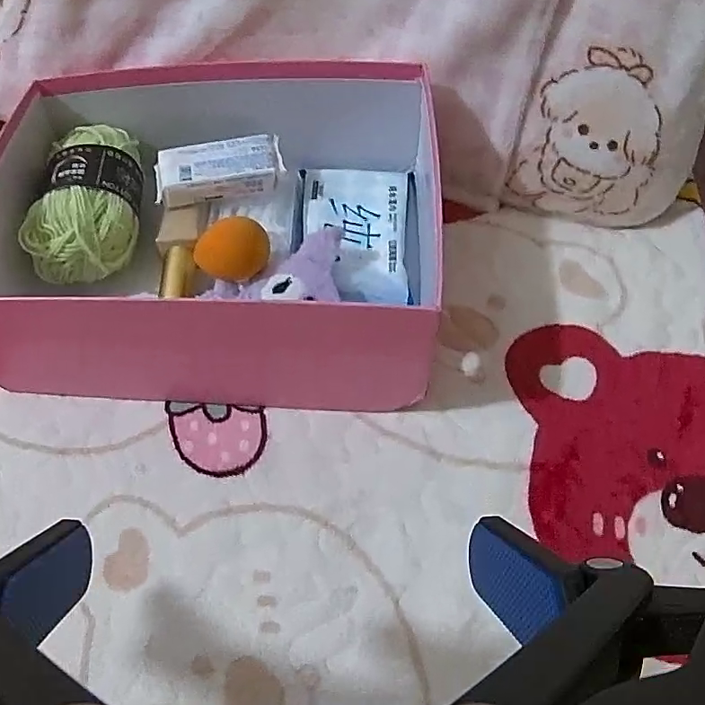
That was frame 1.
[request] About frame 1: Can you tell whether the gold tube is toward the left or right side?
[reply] left
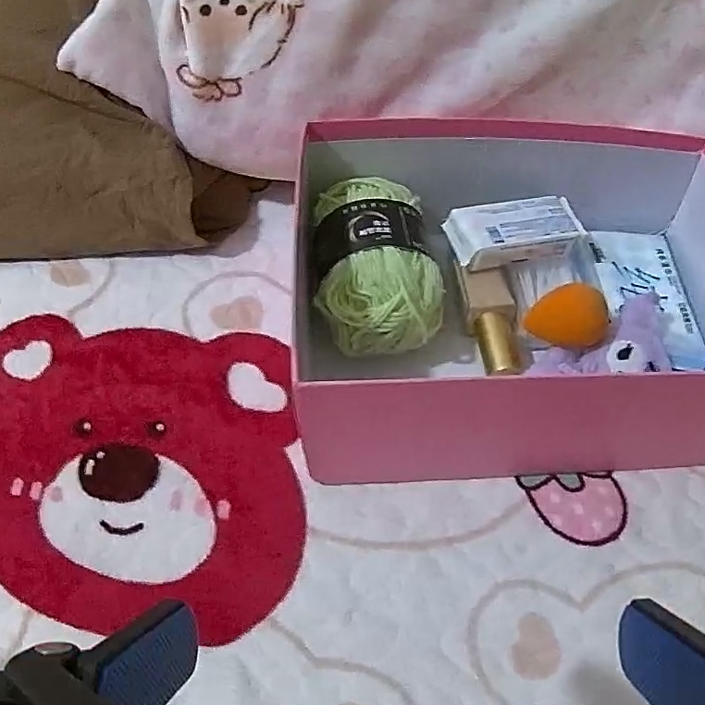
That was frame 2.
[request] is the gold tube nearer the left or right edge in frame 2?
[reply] right
